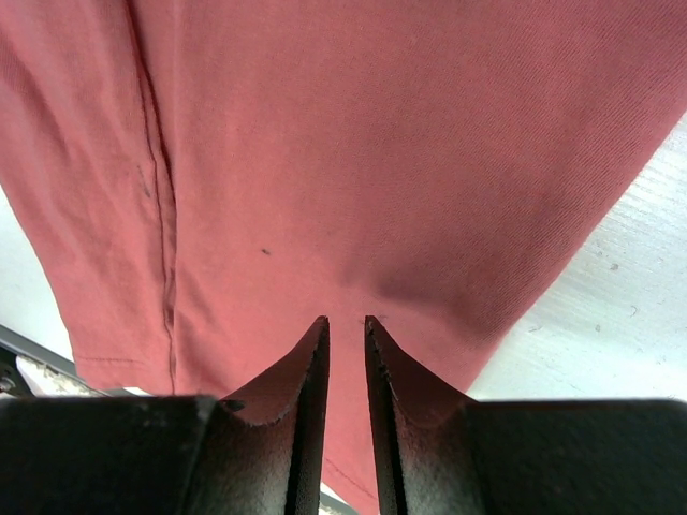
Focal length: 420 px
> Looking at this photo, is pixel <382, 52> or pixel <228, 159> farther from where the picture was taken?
pixel <228, 159>
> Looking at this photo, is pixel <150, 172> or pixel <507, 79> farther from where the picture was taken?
pixel <150, 172>
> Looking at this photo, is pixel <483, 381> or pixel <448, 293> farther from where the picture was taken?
pixel <483, 381>
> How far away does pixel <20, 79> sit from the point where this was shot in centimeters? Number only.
15.7
